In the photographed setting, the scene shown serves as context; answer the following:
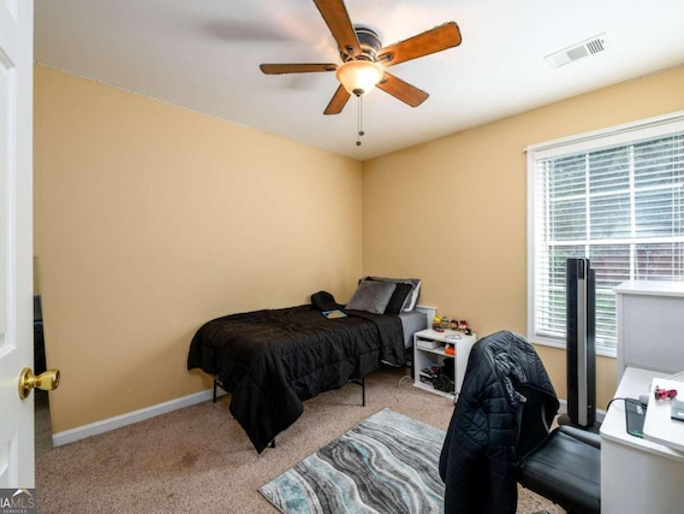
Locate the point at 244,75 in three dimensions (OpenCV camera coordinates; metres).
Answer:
(-0.69, -1.30, 2.25)

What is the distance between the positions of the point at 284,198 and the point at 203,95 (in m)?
1.22

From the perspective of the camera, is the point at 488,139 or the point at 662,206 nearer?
the point at 662,206

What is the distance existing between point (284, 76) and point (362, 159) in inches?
80.2

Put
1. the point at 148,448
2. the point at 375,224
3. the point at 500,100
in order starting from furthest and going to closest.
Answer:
the point at 375,224
the point at 500,100
the point at 148,448

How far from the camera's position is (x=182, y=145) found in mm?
2711

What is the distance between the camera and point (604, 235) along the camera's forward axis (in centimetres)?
242

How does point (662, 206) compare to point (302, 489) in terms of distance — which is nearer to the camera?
point (302, 489)

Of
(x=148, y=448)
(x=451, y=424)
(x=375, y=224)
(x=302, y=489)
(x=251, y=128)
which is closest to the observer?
(x=451, y=424)

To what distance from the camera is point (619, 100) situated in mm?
2310

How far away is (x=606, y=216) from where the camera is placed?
2414mm

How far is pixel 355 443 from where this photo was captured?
215 centimetres

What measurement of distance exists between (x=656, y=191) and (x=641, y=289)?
1.02 metres

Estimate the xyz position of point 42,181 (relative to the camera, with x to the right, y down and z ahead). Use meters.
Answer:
(-2.00, -0.51, 2.12)

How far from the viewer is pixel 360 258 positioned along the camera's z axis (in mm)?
4256

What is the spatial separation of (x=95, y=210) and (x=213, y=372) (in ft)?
4.93

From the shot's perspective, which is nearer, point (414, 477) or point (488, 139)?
point (414, 477)

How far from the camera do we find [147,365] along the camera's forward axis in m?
2.55

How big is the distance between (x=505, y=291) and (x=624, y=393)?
5.12 ft

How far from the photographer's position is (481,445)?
110 cm

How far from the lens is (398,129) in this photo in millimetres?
3172

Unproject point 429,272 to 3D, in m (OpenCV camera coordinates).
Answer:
(0.98, 0.17, 3.49)

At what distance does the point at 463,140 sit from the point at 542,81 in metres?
0.91
